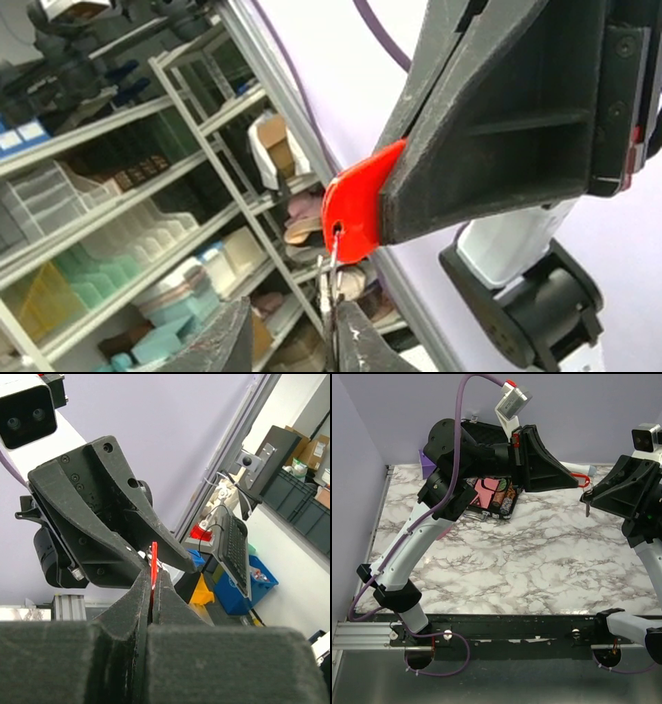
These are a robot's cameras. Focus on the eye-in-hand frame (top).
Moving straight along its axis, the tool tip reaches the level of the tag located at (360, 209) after 11 mm.
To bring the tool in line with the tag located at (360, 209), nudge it right.
